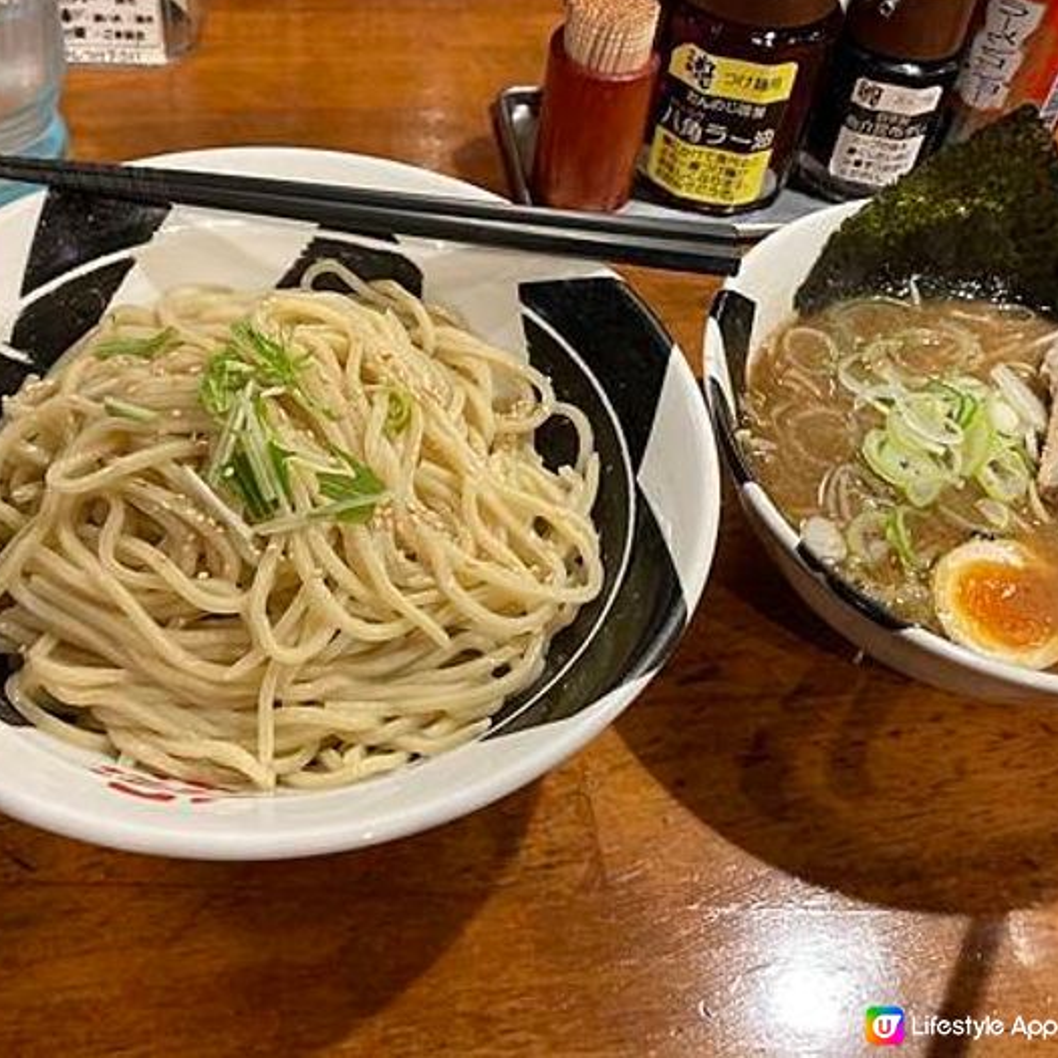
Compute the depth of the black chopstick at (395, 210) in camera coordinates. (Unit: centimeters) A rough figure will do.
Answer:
Its depth is about 59 cm.
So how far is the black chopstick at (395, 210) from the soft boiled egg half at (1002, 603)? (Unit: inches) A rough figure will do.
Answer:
About 8 in.
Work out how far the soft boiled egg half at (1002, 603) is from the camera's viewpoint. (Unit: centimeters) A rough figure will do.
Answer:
Approximately 59 cm.
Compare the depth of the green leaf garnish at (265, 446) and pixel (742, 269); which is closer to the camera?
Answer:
It looks like the green leaf garnish at (265, 446) is nearer.
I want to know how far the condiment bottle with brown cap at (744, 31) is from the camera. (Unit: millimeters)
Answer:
Its depth is about 667 mm.
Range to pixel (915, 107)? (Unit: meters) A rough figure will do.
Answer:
Maybe 0.71 m.
